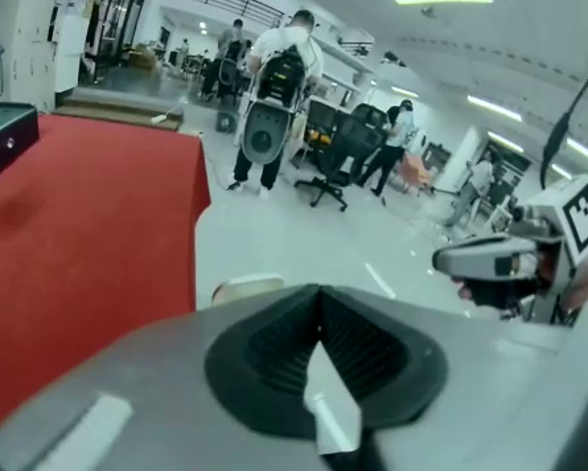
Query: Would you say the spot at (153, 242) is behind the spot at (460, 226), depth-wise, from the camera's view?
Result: no
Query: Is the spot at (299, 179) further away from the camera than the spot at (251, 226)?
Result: yes
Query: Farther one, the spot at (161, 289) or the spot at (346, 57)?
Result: Seen from the camera, of the spot at (161, 289) and the spot at (346, 57) the further one is the spot at (346, 57).
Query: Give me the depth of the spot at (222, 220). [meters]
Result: Looking through the camera, the spot at (222, 220) is about 1.47 m away.
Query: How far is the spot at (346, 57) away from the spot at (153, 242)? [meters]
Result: The straight-line distance between the spot at (346, 57) and the spot at (153, 242) is 3.69 m.
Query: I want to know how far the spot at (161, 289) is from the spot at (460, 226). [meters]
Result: In the real scene, the spot at (161, 289) and the spot at (460, 226) are separated by 4.82 m, point to point.
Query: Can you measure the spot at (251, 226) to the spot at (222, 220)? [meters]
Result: Taking depth into account, the spot at (251, 226) and the spot at (222, 220) are 0.22 m apart.
